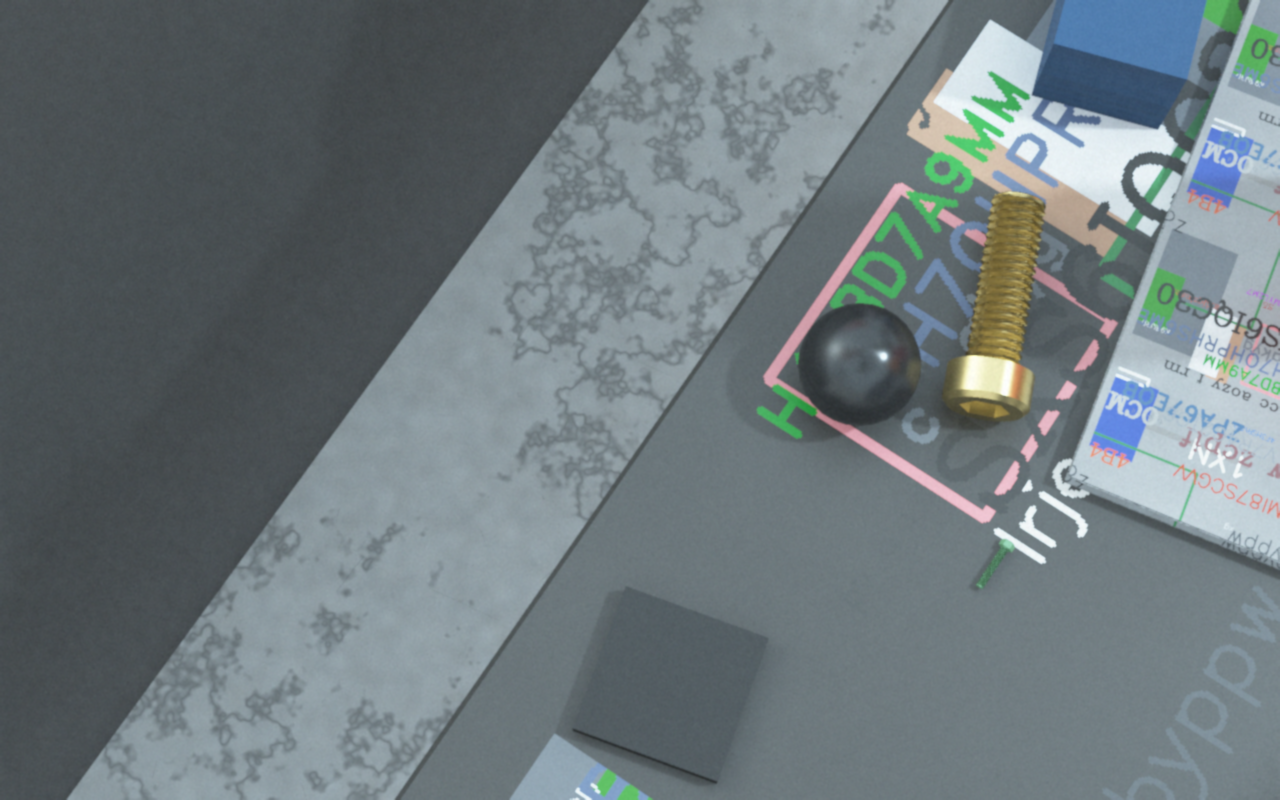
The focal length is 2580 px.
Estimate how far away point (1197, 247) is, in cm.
92.3
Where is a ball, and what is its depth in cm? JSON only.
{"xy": [859, 364], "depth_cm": 87.6}
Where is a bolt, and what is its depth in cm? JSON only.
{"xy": [1000, 316], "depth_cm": 90.1}
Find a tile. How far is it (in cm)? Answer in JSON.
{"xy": [670, 684], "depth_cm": 88.0}
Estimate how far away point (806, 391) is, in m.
0.893
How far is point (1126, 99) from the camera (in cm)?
92.9
